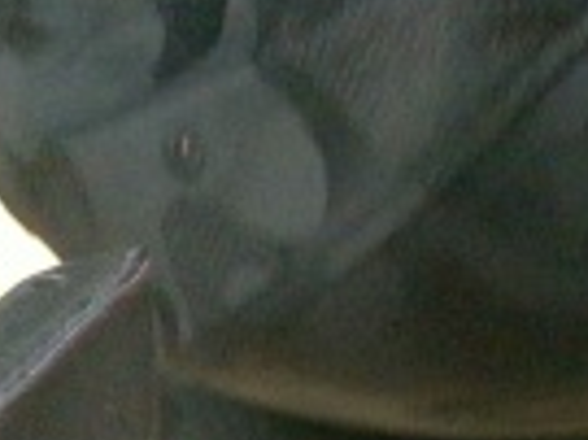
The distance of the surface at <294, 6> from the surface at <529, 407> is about eight centimetres.
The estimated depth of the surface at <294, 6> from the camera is sixteen centimetres.
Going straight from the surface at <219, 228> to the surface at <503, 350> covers five centimetres.
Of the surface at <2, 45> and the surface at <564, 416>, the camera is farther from the surface at <2, 45>.
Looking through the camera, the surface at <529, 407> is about seventeen centimetres away.
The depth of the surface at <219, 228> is sixteen centimetres.
